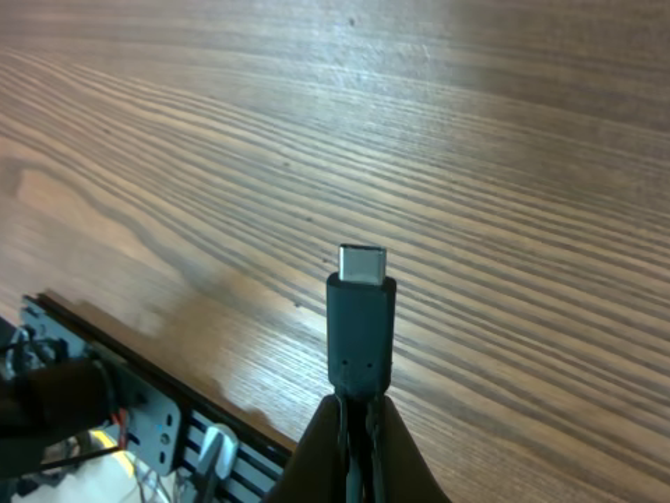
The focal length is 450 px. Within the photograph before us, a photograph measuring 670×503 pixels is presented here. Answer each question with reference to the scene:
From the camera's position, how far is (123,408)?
0.383 metres

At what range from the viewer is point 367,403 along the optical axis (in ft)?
0.288

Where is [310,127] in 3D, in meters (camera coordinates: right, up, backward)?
(-0.016, 0.084, -0.309)

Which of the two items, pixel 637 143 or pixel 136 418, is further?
pixel 136 418

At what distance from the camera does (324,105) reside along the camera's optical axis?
0.991 feet

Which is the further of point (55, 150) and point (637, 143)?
point (55, 150)

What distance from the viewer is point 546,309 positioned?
241mm

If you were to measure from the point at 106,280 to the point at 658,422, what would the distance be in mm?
437

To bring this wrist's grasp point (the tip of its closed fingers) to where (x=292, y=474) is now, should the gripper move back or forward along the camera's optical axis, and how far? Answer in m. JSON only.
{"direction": "back", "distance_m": 0.032}

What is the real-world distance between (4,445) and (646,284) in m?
0.403

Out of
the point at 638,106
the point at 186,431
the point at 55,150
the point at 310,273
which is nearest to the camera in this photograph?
the point at 638,106

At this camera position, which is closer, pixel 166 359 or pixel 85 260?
pixel 166 359

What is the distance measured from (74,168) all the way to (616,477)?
494 millimetres

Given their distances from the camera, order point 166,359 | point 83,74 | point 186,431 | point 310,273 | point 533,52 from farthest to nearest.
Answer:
point 83,74, point 166,359, point 186,431, point 310,273, point 533,52

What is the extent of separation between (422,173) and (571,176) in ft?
0.271

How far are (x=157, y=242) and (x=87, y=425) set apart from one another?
6.09 inches

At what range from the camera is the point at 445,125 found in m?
0.262

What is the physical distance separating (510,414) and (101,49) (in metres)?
0.445

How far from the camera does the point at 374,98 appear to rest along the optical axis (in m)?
0.284

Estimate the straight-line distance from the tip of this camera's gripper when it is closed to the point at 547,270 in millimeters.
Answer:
184

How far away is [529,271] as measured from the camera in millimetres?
244

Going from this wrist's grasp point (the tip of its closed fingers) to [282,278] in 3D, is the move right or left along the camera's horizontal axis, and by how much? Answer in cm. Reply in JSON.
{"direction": "left", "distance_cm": 4.2}

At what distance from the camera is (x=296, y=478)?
0.201 feet

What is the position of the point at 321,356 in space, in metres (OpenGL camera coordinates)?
(-0.009, -0.073, -0.317)

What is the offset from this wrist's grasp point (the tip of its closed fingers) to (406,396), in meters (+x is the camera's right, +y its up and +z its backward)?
(0.041, -0.058, -0.192)

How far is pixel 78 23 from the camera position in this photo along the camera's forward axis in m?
0.428

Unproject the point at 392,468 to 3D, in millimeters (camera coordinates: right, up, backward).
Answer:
(8, -30, -63)
